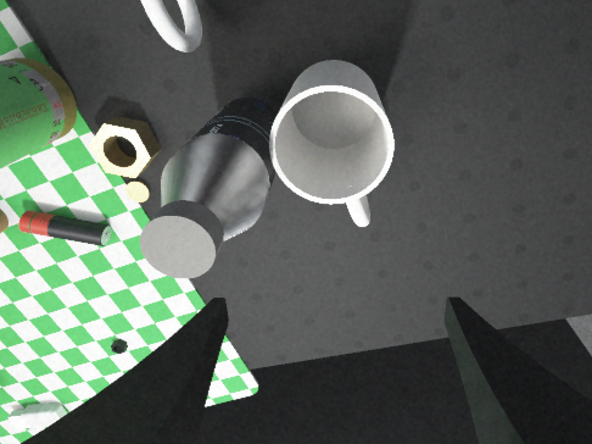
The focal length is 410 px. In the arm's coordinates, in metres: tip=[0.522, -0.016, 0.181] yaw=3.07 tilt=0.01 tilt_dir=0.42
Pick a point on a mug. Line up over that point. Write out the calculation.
Mug: pixel (333, 137)
Spot straight below the gripper: (338, 115)
Gap right in the picture ≈ -0.004 m
Gap up in the picture ≈ -0.017 m
Picture right, in the arm's axes = (cos(yaw), sin(yaw)) = (cos(3.07), sin(3.07)) = (-0.997, 0.072)
Picture up, in the arm's axes = (-sin(yaw), cos(yaw)) = (-0.072, -0.997)
Move = gap right × picture right + gap up × picture up = -0.004 × (-0.997, 0.072) + (-0.017) × (-0.072, -0.997) = (0.005, 0.017) m
Target = tip + move = (0.522, -0.016) + (0.005, 0.017) = (0.527, 0.001) m
Distance to move = √(0.005² + 0.017²) = 0.018 m
Lined up already (within 0.02 m)? 0.018 < 0.02, so yes
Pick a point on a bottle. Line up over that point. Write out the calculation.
Bottle: pixel (212, 188)
Spot straight below the gripper: (338, 115)
Gap right in the picture ≈ -0.054 m
Gap up in the picture ≈ 0.004 m
Picture right, in the arm's axes = (cos(yaw), sin(yaw)) = (cos(3.07), sin(3.07)) = (-0.997, 0.072)
Picture up, in the arm's axes = (-sin(yaw), cos(yaw)) = (-0.072, -0.997)
Move = gap right × picture right + gap up × picture up = -0.054 × (-0.997, 0.072) + 0.004 × (-0.072, -0.997) = (0.054, -0.008) m
Target = tip + move = (0.522, -0.016) + (0.054, -0.008) = (0.576, -0.024) m
Distance to move = √(0.054² + (-0.008)²) = 0.055 m
Lined up already (within 0.02 m)? 0.055 ≥ 0.02, so no
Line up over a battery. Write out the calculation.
Battery: pixel (65, 228)
Spot straight below the gripper: (338, 115)
Gap right in the picture ≈ -0.221 m
Gap up in the picture ≈ -0.088 m
Picture right, in the arm's axes = (cos(yaw), sin(yaw)) = (cos(3.07), sin(3.07)) = (-0.997, 0.072)
Picture up, in the arm's axes = (-sin(yaw), cos(yaw)) = (-0.072, -0.997)
Move = gap right × picture right + gap up × picture up = -0.221 × (-0.997, 0.072) + (-0.088) × (-0.072, -0.997) = (0.227, 0.072) m
Target = tip + move = (0.522, -0.016) + (0.227, 0.072) = (0.749, 0.056) m
Distance to move = √(0.227² + 0.072²) = 0.238 m
Lined up already (within 0.02 m)? 0.238 ≥ 0.02, so no
